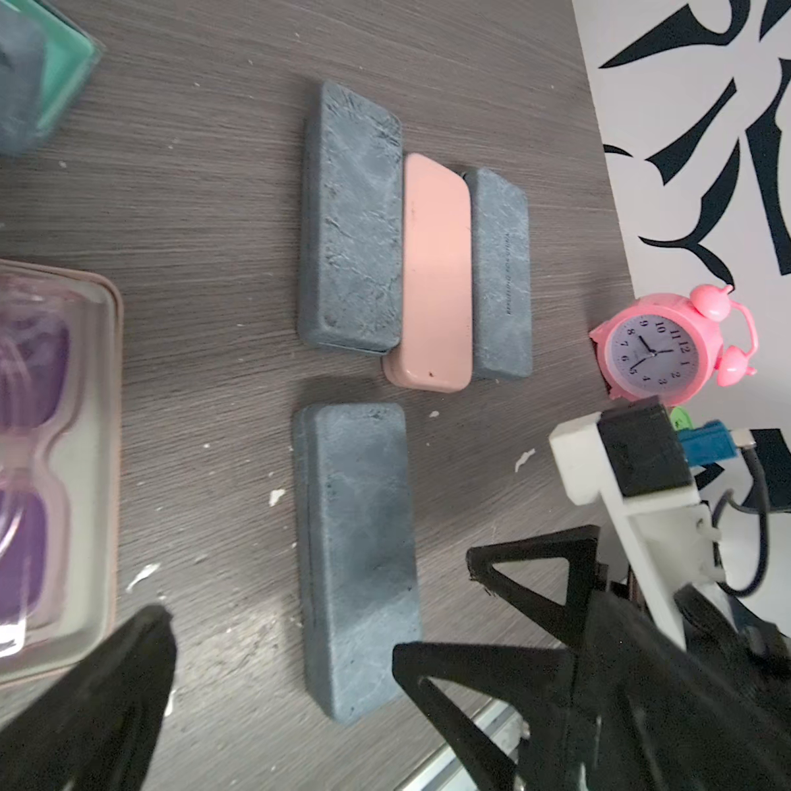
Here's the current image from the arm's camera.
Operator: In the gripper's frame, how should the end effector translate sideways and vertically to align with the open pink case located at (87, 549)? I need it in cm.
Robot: 14 cm to the left / 7 cm down.
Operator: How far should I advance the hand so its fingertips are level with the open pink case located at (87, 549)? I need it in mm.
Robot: 89 mm.
